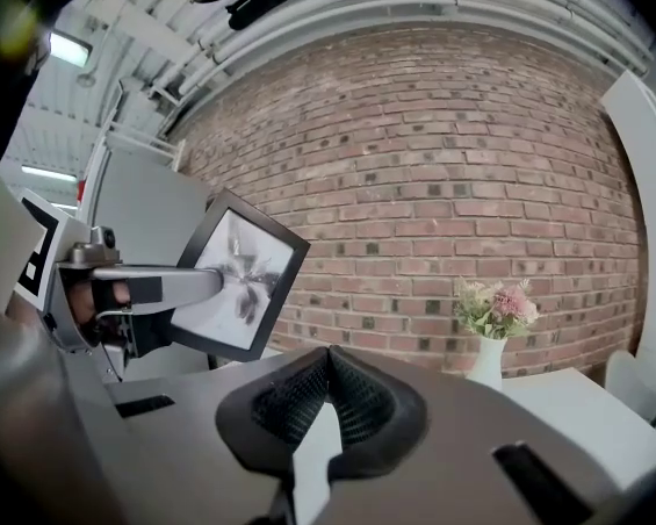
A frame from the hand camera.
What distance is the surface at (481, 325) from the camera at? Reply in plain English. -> The distance between the lens and the surface at (481, 325) is 28.3 centimetres.
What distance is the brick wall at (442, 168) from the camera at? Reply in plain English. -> The distance between the lens and the brick wall at (442, 168) is 46.5 centimetres.
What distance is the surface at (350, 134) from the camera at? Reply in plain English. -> The distance between the lens and the surface at (350, 134) is 58.2 centimetres.
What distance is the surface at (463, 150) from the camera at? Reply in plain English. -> The distance between the lens and the surface at (463, 150) is 43.6 centimetres.
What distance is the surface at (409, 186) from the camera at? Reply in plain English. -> The distance between the lens and the surface at (409, 186) is 50.7 centimetres.
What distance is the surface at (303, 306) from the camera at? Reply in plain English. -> The distance between the lens and the surface at (303, 306) is 63.5 centimetres.
